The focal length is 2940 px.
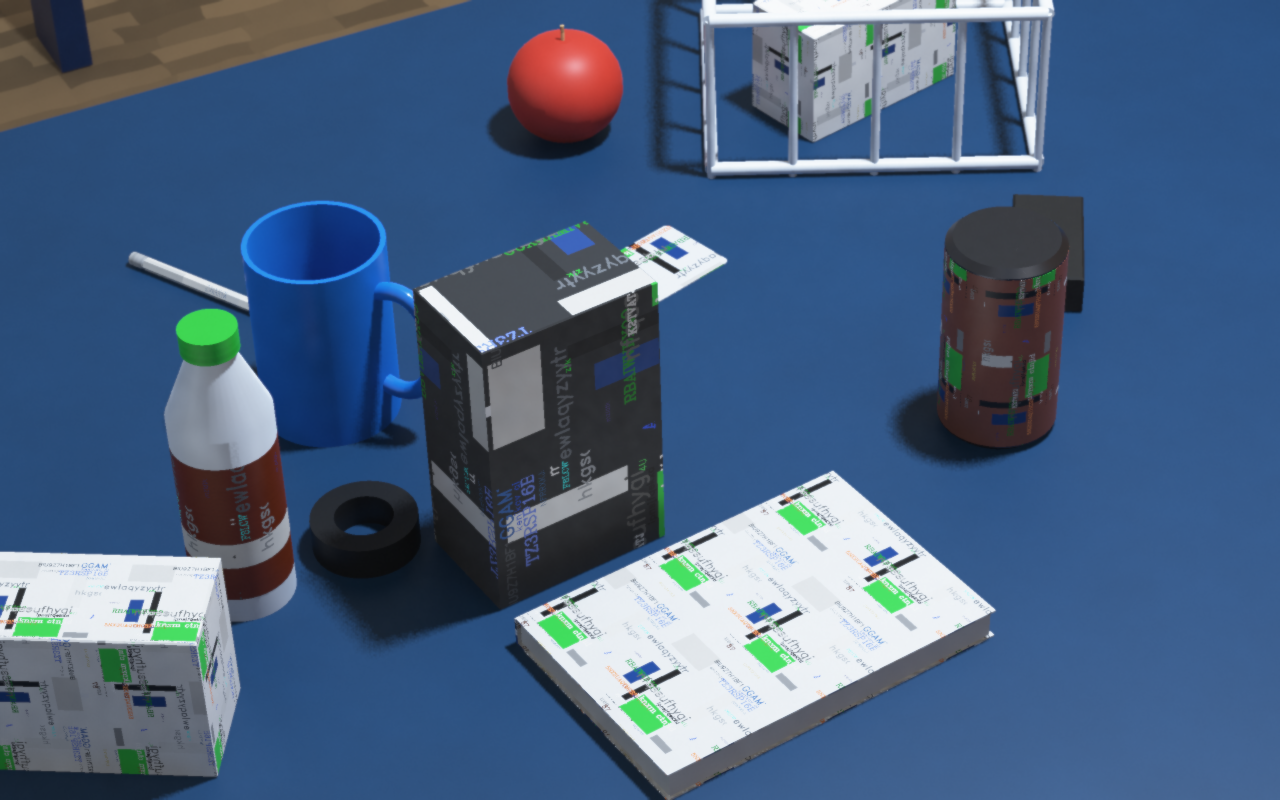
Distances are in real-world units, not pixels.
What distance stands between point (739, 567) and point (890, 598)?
0.264 ft

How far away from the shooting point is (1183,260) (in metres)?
1.755

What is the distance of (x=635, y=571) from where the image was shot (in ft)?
4.986

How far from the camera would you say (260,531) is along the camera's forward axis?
4.899 feet

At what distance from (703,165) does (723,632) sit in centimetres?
45.3

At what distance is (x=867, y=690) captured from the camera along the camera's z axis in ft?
4.803

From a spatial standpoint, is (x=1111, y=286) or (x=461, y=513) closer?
(x=461, y=513)

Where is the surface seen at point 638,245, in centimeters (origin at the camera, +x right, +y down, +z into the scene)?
(-0.1, -9.4, 178.0)

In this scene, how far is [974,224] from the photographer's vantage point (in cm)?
157.6

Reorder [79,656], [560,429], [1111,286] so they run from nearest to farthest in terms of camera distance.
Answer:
[79,656]
[560,429]
[1111,286]

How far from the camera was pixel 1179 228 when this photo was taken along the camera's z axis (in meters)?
1.781

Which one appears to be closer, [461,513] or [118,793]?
[118,793]

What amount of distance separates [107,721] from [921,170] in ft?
2.195

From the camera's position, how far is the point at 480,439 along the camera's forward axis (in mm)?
1463

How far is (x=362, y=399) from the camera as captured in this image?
1623 mm

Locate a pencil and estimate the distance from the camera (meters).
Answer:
(189,280), 1.754 meters

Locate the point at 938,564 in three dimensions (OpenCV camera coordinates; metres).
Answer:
(0.154, 0.085, 1.518)

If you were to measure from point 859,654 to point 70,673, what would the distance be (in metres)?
0.386
